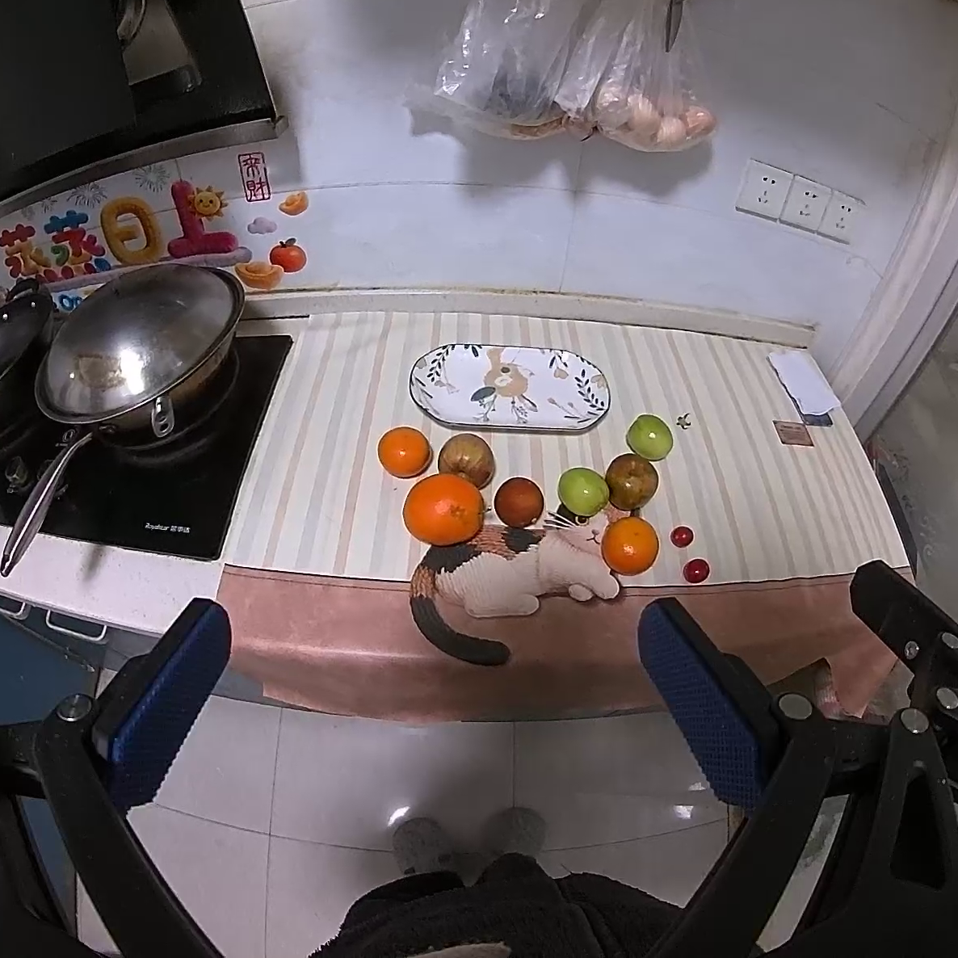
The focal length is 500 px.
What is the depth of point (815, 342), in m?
0.771
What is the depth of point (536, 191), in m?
0.635
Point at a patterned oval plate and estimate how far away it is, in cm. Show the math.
Position in the image: (463, 384)
Opposite edges: (410, 382), (609, 393)
Apparent size = √((609 − 410)² + (393 − 382)²) = 199 px
Real size ≈ 28.1 cm
Distance from the camera = focal length × real size ÷ apparent size = 500 × 28.1 ÷ 199 = 70.6 cm
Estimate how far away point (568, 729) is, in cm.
107.8
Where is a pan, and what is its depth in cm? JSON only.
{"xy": [131, 365], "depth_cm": 49.6}
